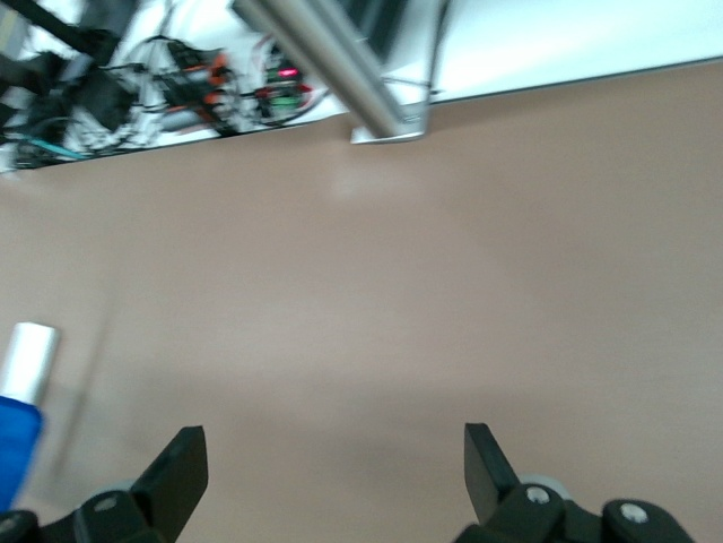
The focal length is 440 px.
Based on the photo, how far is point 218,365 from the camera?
1.706ft

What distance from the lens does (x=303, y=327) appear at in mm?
473

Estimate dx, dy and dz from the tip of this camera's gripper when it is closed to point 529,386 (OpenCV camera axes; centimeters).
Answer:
(14.3, 3.1, 18.7)

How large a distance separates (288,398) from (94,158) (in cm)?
64.3

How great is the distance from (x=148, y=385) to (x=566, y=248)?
0.53 m

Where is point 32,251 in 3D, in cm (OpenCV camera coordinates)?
(-63.7, -4.1, 83.0)

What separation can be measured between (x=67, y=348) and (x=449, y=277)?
2.064 ft

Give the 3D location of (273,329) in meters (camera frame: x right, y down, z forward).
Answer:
(-0.102, 0.063, 0.492)

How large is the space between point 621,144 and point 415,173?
18.7 centimetres

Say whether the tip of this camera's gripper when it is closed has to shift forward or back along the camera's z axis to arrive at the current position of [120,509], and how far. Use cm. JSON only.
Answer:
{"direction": "back", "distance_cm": 6.2}

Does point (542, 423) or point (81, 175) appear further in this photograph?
point (81, 175)

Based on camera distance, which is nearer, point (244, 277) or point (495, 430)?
point (495, 430)

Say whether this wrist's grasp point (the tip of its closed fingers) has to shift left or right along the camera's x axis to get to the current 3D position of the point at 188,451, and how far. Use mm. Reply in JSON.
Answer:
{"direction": "left", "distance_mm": 43}

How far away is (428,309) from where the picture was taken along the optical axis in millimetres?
409

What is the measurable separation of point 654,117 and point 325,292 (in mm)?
337

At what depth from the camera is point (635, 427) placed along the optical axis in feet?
1.02

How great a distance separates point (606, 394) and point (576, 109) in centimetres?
24.5

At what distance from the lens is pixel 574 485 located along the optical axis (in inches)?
12.55

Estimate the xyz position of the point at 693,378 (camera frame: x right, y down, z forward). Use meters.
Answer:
(0.229, 0.073, 0.301)

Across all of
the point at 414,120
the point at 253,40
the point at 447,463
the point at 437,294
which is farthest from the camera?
the point at 253,40

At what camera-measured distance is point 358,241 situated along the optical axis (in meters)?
0.47

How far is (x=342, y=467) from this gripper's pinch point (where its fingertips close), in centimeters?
27.5

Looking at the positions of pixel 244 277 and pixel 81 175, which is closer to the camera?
pixel 244 277

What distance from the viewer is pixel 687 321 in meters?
0.31

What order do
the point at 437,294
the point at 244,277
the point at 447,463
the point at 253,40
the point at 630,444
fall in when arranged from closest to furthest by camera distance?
the point at 630,444 → the point at 447,463 → the point at 437,294 → the point at 244,277 → the point at 253,40

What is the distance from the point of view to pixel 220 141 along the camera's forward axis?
62.9 cm

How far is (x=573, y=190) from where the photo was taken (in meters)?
0.37
